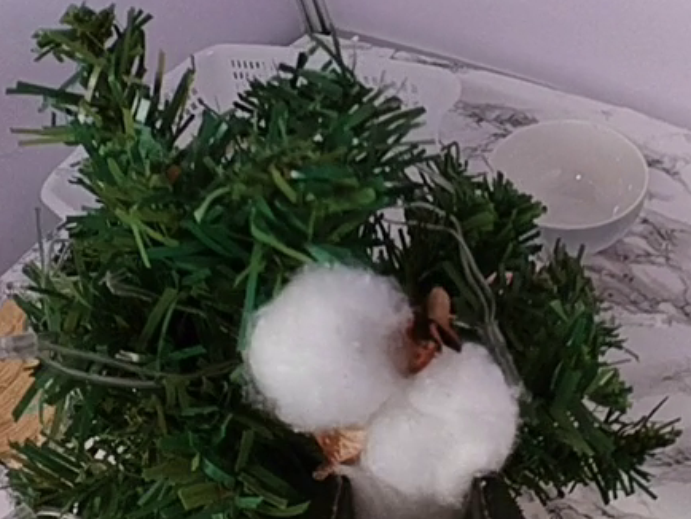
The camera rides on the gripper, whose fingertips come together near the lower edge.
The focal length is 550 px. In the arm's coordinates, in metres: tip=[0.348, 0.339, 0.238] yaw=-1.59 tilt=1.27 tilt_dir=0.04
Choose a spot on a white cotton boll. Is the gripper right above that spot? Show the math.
White cotton boll: pixel (443, 433)
Spot straight below the gripper: (409, 496)
Error right in the picture: about 0.009 m
Error up in the picture: about 0.006 m
Picture right, in the arm's axes = (cos(yaw), sin(yaw)) = (cos(-1.59), sin(-1.59)) = (-0.019, -1.000)
Picture up, in the arm's axes = (-sin(yaw), cos(yaw)) = (1.000, -0.019)
Move = error right * picture right + error up * picture up = 0.009 * (-0.019, -1.000) + 0.006 * (1.000, -0.019) = (0.006, -0.009) m
New position = tip + move = (0.348, 0.339) + (0.006, -0.009) = (0.354, 0.330) m
Distance to move = sqrt(0.006^2 + (-0.009)^2) = 0.011 m
Lined up (within 0.02 m)? 0.011 < 0.02, so yes
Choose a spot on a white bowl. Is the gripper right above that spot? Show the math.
White bowl: pixel (581, 167)
Spot straight below the gripper: (409, 496)
Error right in the picture: about 0.107 m
Error up in the picture: about 0.295 m
Picture right, in the arm's axes = (cos(yaw), sin(yaw)) = (cos(-1.59), sin(-1.59)) = (-0.019, -1.000)
Picture up, in the arm's axes = (-sin(yaw), cos(yaw)) = (1.000, -0.019)
Move = error right * picture right + error up * picture up = 0.107 * (-0.019, -1.000) + 0.295 * (1.000, -0.019) = (0.293, -0.113) m
New position = tip + move = (0.348, 0.339) + (0.293, -0.113) = (0.641, 0.226) m
Distance to move = sqrt(0.293^2 + (-0.113)^2) = 0.314 m
Lined up (within 0.02 m)? 0.314 >= 0.02, so no
